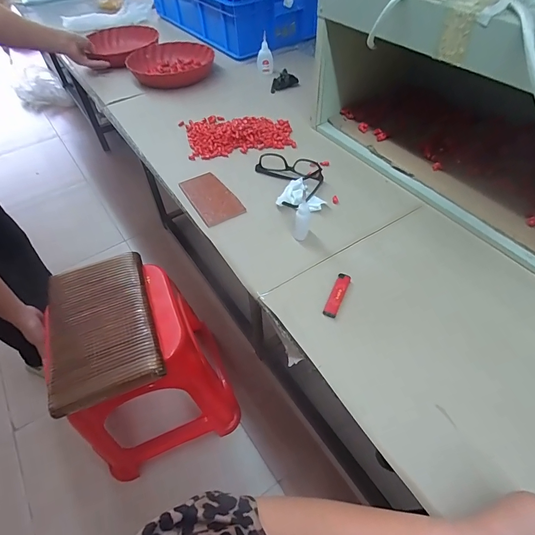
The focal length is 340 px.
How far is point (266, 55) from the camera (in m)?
0.950
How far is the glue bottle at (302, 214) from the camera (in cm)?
53.7
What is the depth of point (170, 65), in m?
0.991
